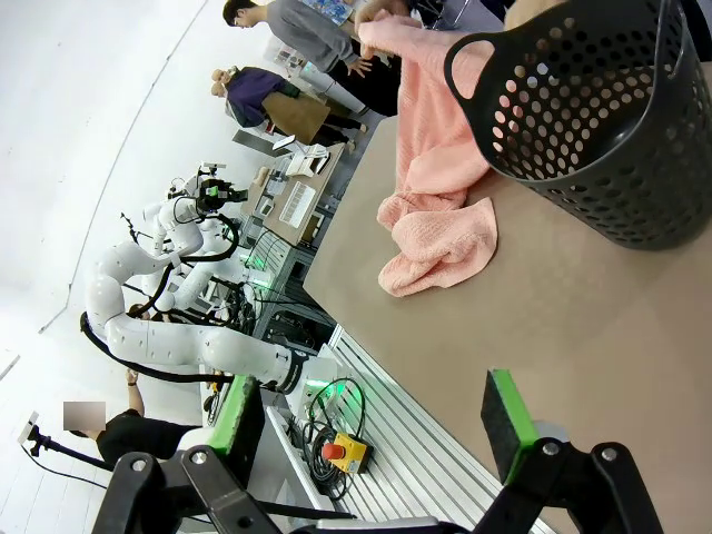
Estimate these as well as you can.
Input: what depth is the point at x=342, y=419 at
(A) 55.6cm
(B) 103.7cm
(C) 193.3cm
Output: (B)
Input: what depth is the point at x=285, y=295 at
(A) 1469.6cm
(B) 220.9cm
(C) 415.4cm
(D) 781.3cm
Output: (B)
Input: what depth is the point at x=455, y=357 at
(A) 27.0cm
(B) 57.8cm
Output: (B)
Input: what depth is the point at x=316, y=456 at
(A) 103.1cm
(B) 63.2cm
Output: (A)
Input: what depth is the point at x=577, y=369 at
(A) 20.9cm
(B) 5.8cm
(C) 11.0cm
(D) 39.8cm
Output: (D)
